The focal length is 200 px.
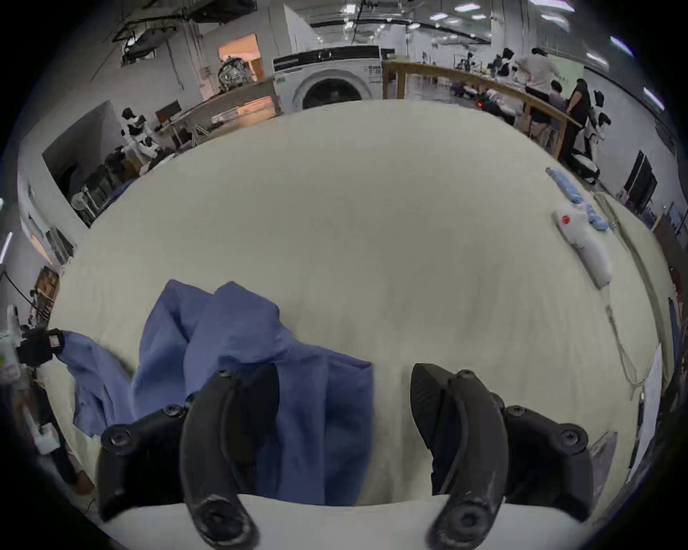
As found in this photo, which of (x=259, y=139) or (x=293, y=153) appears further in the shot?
(x=259, y=139)

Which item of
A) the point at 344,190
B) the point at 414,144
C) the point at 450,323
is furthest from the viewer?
the point at 414,144

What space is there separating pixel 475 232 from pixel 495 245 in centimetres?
2.5

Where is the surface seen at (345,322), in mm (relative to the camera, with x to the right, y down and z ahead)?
(2, 35, 148)

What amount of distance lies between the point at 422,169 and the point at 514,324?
229mm

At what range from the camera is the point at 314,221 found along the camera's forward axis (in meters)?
0.211

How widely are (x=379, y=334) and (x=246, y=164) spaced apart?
0.389m

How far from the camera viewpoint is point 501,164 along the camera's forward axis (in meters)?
0.260

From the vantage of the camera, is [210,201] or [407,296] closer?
[407,296]

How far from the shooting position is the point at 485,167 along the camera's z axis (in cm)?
25.2

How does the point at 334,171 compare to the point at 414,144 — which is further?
the point at 414,144

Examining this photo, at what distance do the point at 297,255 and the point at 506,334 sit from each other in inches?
7.67

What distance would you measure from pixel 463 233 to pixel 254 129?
68.4cm

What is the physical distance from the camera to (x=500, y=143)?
1.062 ft

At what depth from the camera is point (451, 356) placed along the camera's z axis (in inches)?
4.90

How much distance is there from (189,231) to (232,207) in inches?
3.05

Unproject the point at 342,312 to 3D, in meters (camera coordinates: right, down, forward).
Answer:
(-0.001, 0.029, 0.153)

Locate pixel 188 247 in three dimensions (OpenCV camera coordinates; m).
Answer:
(-0.209, -0.037, 0.221)

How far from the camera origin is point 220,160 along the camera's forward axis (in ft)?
1.269

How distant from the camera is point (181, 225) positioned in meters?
0.254

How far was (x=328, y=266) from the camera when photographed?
0.177 meters

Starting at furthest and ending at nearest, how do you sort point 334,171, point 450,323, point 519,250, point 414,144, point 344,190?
point 414,144 > point 334,171 > point 344,190 > point 519,250 > point 450,323

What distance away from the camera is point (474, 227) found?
183mm
